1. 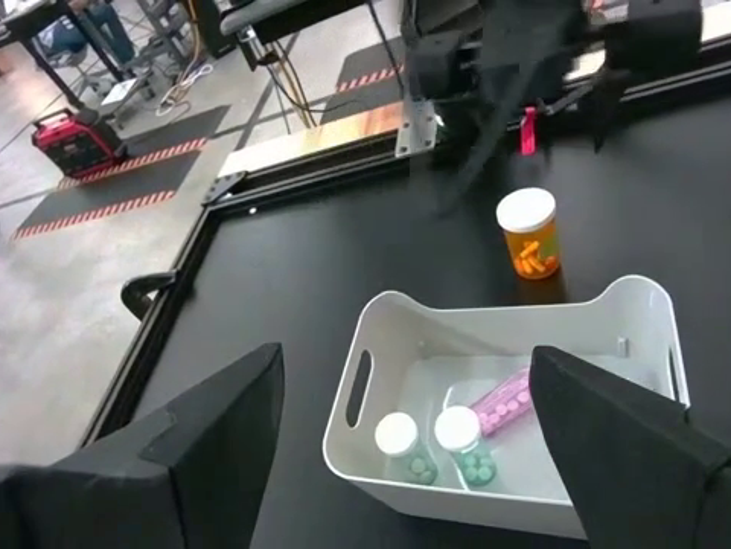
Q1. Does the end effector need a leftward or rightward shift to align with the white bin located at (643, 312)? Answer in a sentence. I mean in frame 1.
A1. Pretty sure it's right.

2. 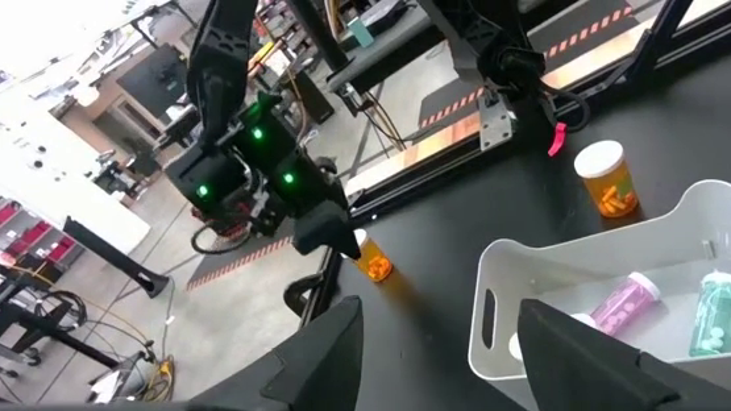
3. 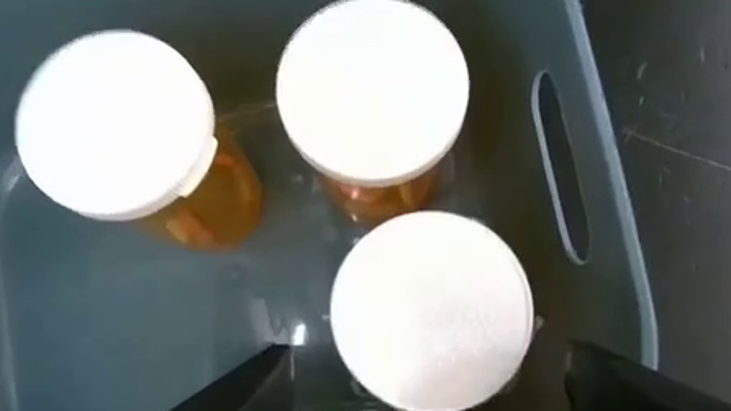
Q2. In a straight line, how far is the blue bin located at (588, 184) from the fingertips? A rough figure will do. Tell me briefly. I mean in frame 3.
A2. 0.05m from the fingertips.

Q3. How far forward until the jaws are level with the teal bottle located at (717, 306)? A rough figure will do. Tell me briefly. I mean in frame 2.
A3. About 0.17m along the axis.

